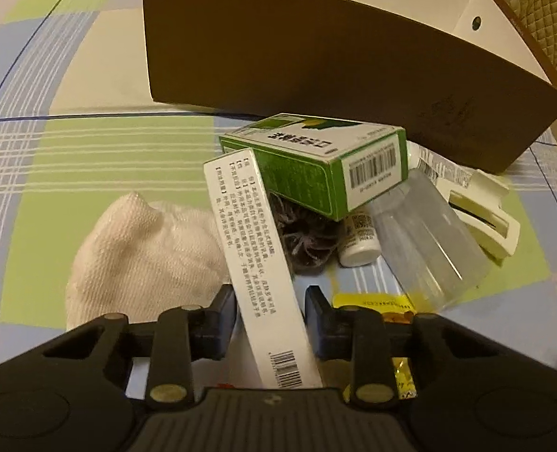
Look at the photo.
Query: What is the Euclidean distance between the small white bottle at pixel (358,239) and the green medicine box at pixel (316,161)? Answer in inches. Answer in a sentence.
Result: The 3D distance between the small white bottle at pixel (358,239) and the green medicine box at pixel (316,161) comes to 2.9 inches.
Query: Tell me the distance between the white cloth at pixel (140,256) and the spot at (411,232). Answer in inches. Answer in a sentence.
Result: Measured in 3D, the distance from the white cloth at pixel (140,256) to the spot at (411,232) is 6.2 inches.
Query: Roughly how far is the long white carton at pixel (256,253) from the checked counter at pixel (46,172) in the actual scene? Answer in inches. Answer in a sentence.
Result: The actual distance between the long white carton at pixel (256,253) and the checked counter at pixel (46,172) is close to 7.6 inches.
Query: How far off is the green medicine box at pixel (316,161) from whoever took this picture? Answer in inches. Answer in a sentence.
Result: Looking through the camera, the green medicine box at pixel (316,161) is about 6.2 inches away.
